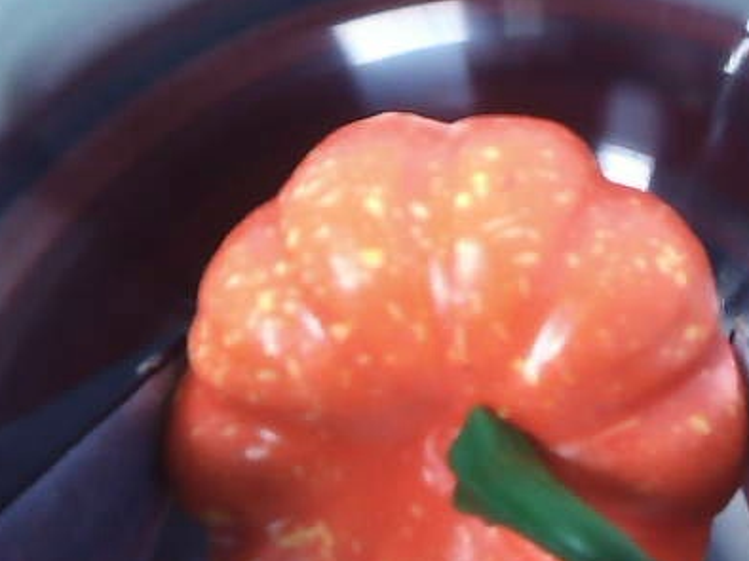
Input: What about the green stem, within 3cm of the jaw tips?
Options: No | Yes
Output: No
